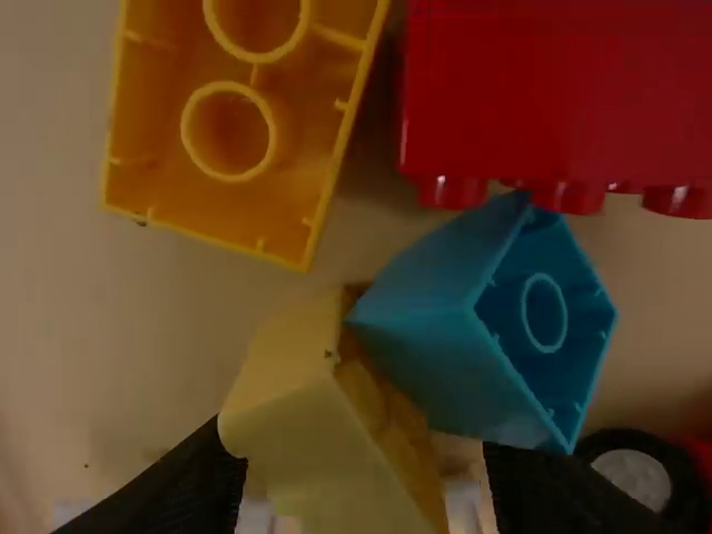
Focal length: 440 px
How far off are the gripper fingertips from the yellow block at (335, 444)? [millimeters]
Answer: Approximately 33 mm.
